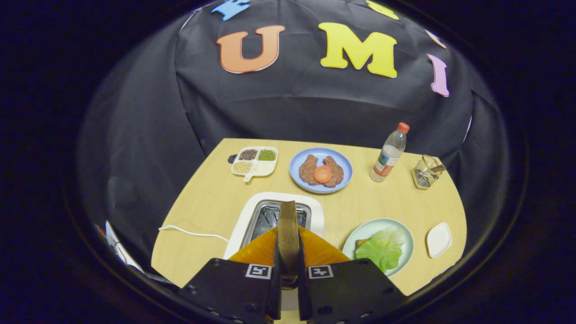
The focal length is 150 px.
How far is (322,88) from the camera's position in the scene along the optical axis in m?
0.536

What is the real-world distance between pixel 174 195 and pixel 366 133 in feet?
3.741

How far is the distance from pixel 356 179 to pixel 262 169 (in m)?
0.312

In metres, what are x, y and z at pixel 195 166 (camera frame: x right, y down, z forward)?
(-0.607, 0.014, 0.768)

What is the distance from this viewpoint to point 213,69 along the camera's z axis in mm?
464

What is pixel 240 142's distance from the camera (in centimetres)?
63.2

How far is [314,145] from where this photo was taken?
1.953ft

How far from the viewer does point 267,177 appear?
46.3 cm

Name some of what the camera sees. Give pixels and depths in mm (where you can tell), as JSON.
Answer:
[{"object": "pale green plate", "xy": [405, 234]}, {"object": "water bottle", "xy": [389, 153]}, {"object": "toaster cord", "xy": [191, 233]}, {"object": "leafy greens", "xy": [382, 247], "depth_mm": 229}, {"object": "blue plate", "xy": [299, 157], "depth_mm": 504}, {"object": "white toaster", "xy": [315, 211], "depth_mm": 193}]

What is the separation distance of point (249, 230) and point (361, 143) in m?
0.707

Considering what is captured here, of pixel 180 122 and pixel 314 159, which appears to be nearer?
pixel 314 159

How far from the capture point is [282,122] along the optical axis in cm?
67.0

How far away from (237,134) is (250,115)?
0.151 m

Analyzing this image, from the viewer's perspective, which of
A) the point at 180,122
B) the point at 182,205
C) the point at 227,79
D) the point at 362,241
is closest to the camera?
the point at 362,241

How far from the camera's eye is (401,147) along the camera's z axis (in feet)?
1.052

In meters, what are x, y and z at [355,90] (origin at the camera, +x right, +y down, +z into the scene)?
(0.281, -0.376, 0.516)

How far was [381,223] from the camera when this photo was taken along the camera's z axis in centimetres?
29.2

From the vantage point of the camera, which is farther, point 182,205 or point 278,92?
point 278,92
